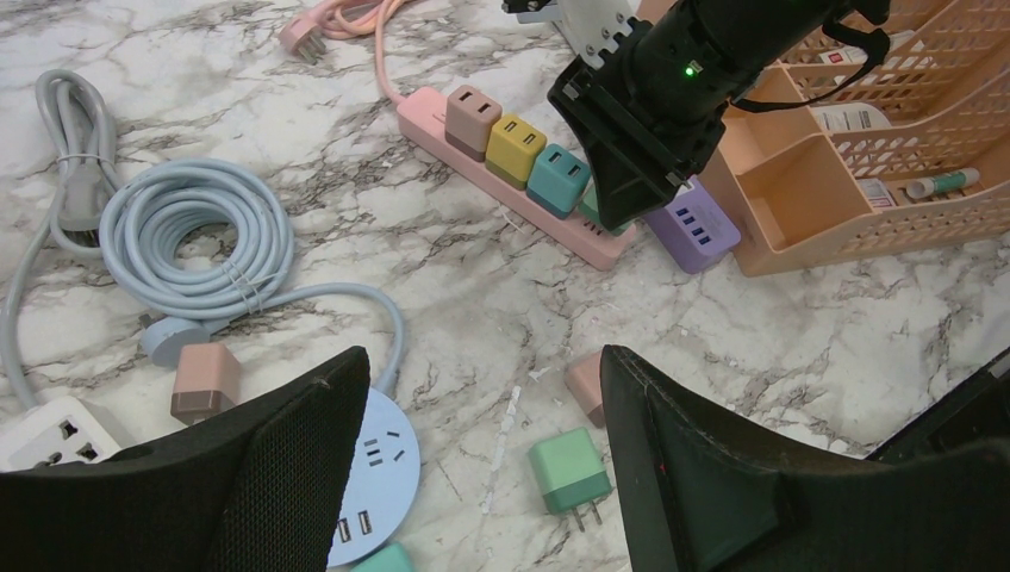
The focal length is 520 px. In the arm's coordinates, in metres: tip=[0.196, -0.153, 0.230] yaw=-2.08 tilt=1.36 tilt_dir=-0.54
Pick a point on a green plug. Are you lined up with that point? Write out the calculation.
Green plug: pixel (573, 482)
Spot straight below the gripper: (442, 474)
Offset right in the image ≈ 0.083 m
Offset up in the image ≈ -0.007 m
Image right, in the arm's axes = (cos(yaw), sin(yaw)) = (cos(-2.08), sin(-2.08)) = (-0.487, -0.873)
Image up, in the arm's axes = (-sin(yaw), cos(yaw)) = (0.873, -0.487)
Move = offset right × image right + offset up × image up = 0.083 × (-0.487, -0.873) + (-0.007) × (0.873, -0.487) = (-0.047, -0.069) m
Goal = tip + move = (0.196, -0.153) + (-0.047, -0.069) = (0.149, -0.222) m
Length of the move = √((-0.047)² + (-0.069)²) = 0.083 m
Lined up (within 0.02 m)? 0.083 ≥ 0.02, so no
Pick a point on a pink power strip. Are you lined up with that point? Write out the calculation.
Pink power strip: pixel (598, 247)
Spot straight below the gripper: (442, 474)
Offset right in the image ≈ 0.113 m
Offset up in the image ≈ 0.172 m
Image right, in the arm's axes = (cos(yaw), sin(yaw)) = (cos(-2.08), sin(-2.08)) = (-0.487, -0.873)
Image up, in the arm's axes = (-sin(yaw), cos(yaw)) = (0.873, -0.487)
Move = offset right × image right + offset up × image up = 0.113 × (-0.487, -0.873) + 0.172 × (0.873, -0.487) = (0.095, -0.182) m
Goal = tip + move = (0.196, -0.153) + (0.095, -0.182) = (0.291, -0.335) m
Length of the move = √(0.095² + (-0.182)²) = 0.205 m
Lined up (within 0.02 m)? 0.205 ≥ 0.02, so no
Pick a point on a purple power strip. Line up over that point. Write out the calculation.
Purple power strip: pixel (692, 227)
Spot straight below the gripper: (442, 474)
Offset right in the image ≈ 0.198 m
Offset up in the image ≈ 0.199 m
Image right, in the arm's axes = (cos(yaw), sin(yaw)) = (cos(-2.08), sin(-2.08)) = (-0.487, -0.873)
Image up, in the arm's axes = (-sin(yaw), cos(yaw)) = (0.873, -0.487)
Move = offset right × image right + offset up × image up = 0.198 × (-0.487, -0.873) + 0.199 × (0.873, -0.487) = (0.077, -0.270) m
Goal = tip + move = (0.196, -0.153) + (0.077, -0.270) = (0.273, -0.423) m
Length of the move = √(0.077² + (-0.270)²) = 0.281 m
Lined up already (within 0.02 m)? 0.281 ≥ 0.02, so no
